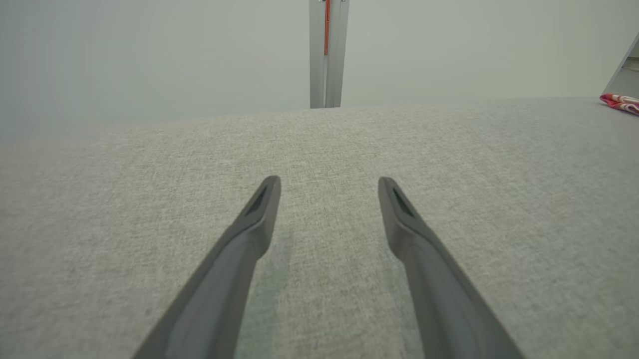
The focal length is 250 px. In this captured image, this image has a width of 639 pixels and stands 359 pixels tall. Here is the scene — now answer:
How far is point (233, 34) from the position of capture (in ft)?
1.514

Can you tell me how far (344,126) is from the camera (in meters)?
0.225

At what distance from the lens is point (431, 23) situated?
1.740ft

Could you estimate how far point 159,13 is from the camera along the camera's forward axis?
417 millimetres

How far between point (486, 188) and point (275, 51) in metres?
0.474

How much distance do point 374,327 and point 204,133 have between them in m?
0.196

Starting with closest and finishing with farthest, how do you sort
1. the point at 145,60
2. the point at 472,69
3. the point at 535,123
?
the point at 535,123, the point at 145,60, the point at 472,69

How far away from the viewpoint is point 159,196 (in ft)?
0.455

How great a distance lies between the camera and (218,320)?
0.058 m

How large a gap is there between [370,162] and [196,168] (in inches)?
4.69

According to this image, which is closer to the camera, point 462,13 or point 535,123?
point 535,123

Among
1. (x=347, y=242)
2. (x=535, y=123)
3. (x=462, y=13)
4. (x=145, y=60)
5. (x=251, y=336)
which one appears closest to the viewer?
(x=251, y=336)

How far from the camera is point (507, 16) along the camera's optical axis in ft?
1.835

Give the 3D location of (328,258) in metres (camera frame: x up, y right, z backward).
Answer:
(-0.038, 0.004, -0.108)

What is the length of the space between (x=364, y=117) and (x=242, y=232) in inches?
7.79

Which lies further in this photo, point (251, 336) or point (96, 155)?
point (96, 155)

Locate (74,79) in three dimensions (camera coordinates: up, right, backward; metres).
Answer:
(0.179, -0.471, -0.440)

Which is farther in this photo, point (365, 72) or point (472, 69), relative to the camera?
point (472, 69)

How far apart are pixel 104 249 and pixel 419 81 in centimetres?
66.1

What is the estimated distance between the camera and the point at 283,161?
6.71 inches

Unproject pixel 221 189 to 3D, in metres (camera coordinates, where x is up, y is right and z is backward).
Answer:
(-0.010, -0.059, -0.144)

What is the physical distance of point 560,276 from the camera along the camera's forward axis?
0.102m

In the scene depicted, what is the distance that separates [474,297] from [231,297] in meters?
0.060
